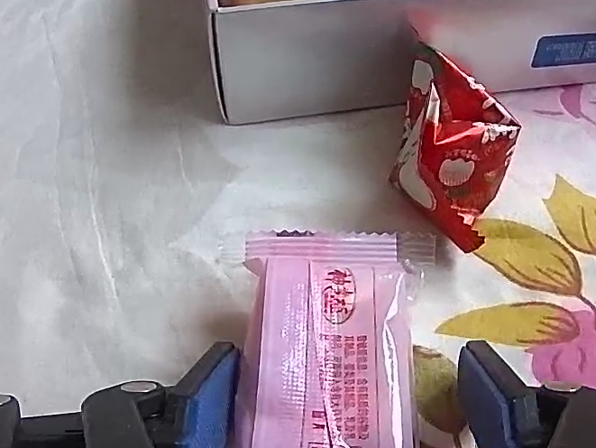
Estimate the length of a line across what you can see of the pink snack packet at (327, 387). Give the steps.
Physical size ≈ 3.7 cm
Opposite edges: (239, 386), (411, 389)
Size in pixels = sqrt((411 - 239)^2 + (389 - 386)^2) = 172 px
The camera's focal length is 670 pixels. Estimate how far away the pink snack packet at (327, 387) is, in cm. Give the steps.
Depth = focal length * physical size / size in pixels = 670 * 3.7 / 172 = 14.4 cm
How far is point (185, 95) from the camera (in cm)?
23.7
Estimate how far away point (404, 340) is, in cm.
14.4
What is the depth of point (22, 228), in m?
0.192
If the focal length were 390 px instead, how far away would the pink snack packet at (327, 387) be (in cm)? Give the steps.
Depth = focal length * physical size / size in pixels = 390 * 3.7 / 172 = 8.4 cm
